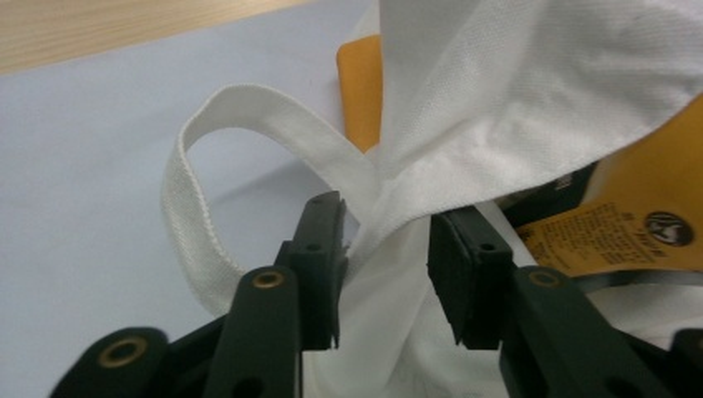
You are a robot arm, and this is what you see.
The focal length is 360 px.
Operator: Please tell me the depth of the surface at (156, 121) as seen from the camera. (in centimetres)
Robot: It's about 20.4 centimetres away.
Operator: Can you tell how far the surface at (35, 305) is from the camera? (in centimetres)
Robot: That's 16.5 centimetres.
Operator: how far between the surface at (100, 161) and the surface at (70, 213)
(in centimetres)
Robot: Close to 3.0 centimetres.
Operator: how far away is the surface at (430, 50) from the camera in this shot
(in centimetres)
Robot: Maybe 9.4 centimetres.
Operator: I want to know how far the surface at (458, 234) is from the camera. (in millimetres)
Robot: Depth: 81 millimetres.
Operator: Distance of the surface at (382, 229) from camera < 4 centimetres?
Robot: no
